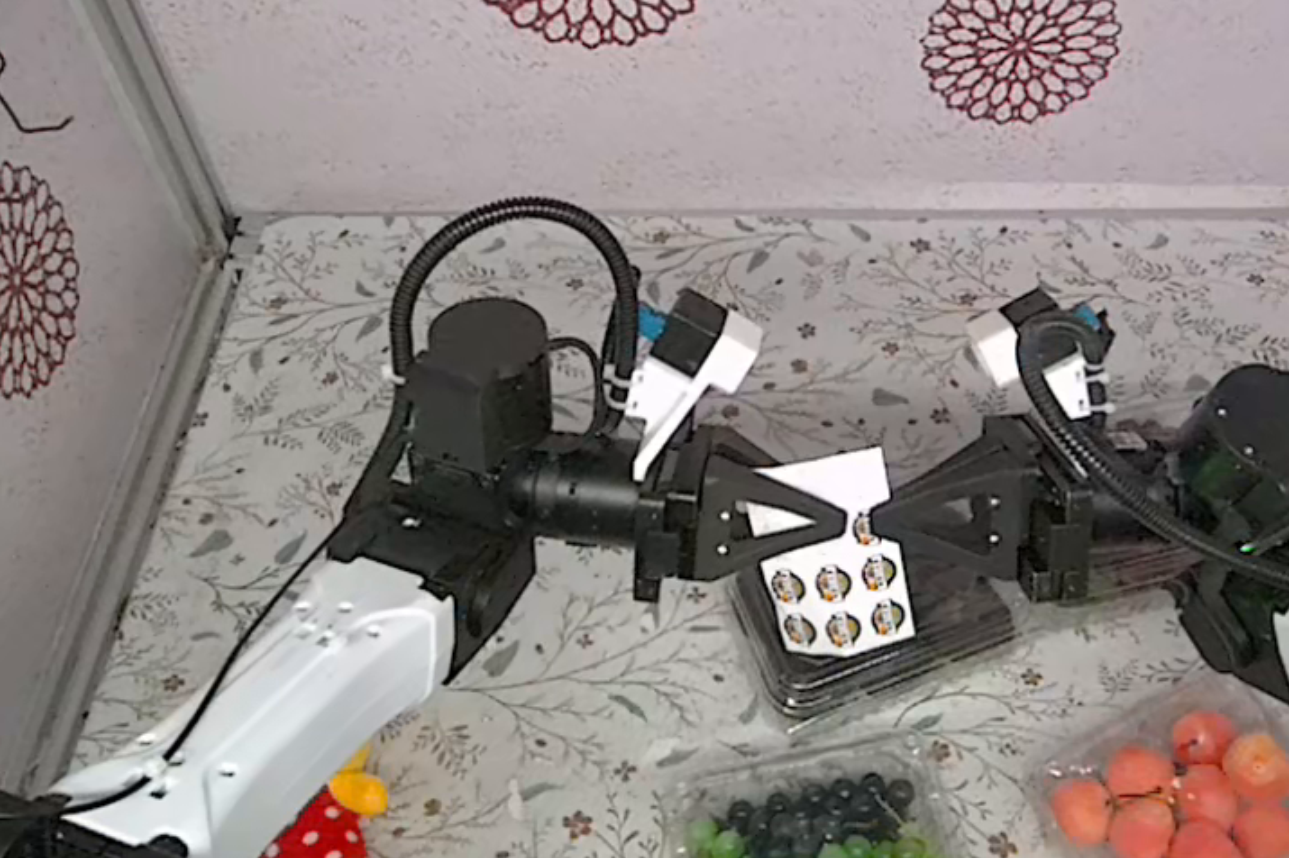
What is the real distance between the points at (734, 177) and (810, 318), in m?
0.176
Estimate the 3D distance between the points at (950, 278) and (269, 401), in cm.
59.2
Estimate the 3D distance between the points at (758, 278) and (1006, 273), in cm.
22.3
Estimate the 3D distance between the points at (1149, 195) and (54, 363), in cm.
95.1
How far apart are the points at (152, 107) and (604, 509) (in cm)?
70.8
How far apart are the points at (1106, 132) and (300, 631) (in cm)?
88.3
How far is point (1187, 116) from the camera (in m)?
1.210
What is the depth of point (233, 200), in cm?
127.1
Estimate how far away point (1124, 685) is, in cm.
94.8
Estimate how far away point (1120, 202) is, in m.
1.280
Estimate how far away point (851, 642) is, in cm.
72.3
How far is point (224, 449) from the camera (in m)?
1.079
